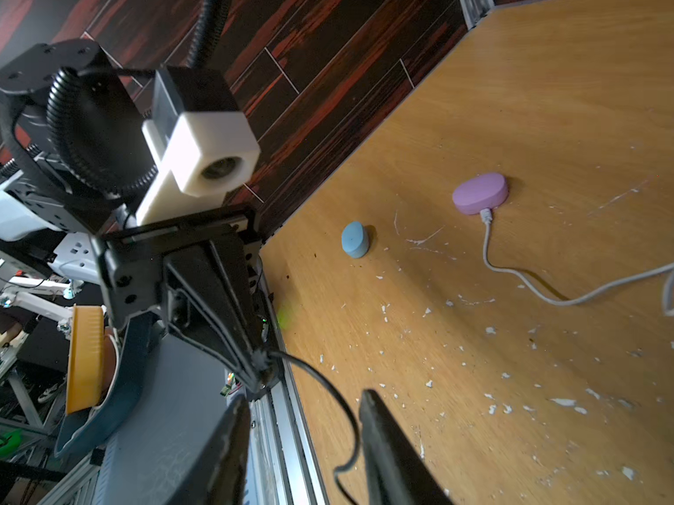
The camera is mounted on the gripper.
<question>How much farther forward along the gripper's pointing direction is the pink case at (483, 192) than the fingertips? Roughly is fine.</question>
<answer>Roughly 28 cm</answer>
<question>Lateral offset, tool tip to the pink case at (483, 192)? Roughly is fine.</question>
<answer>Right by 22 cm</answer>
